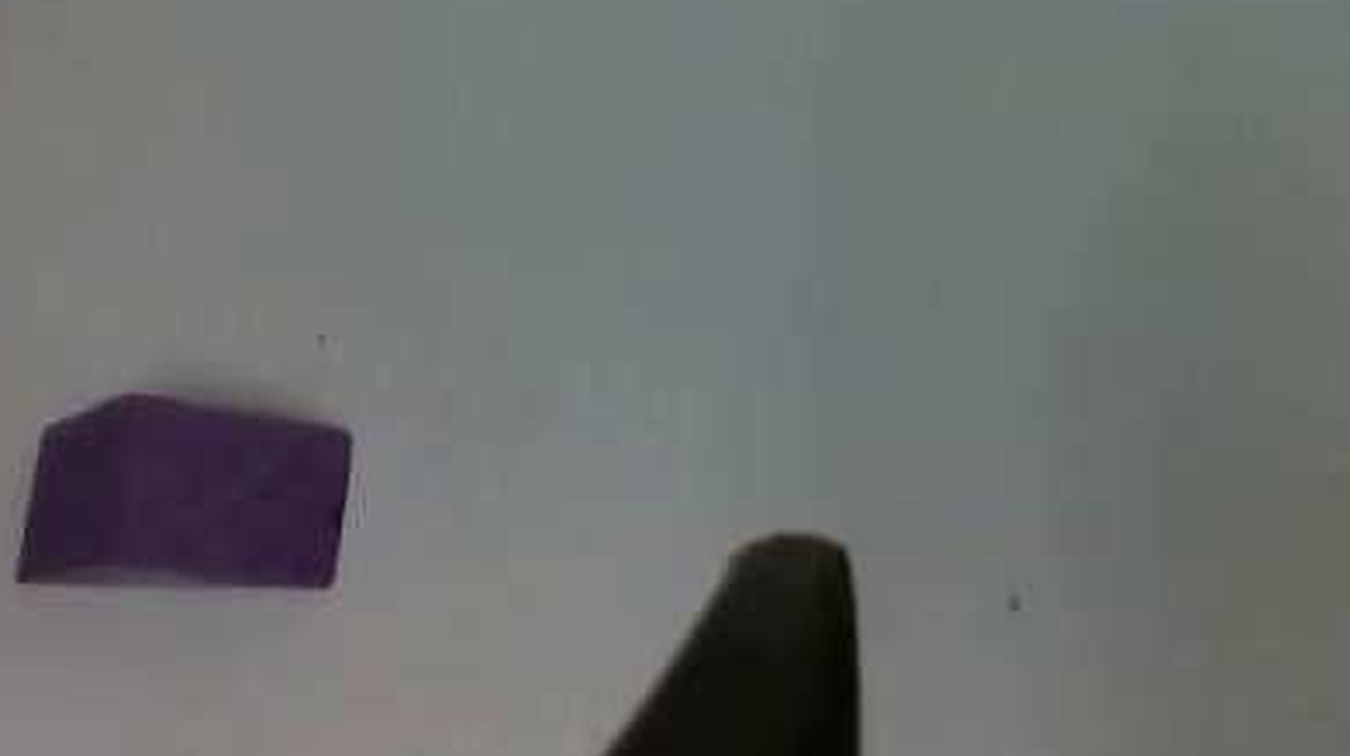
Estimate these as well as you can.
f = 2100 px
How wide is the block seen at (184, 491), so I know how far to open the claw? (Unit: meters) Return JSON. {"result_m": 0.032}
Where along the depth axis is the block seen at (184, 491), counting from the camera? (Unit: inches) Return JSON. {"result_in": 14.7}
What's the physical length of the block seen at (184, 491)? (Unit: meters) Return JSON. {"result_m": 0.057}
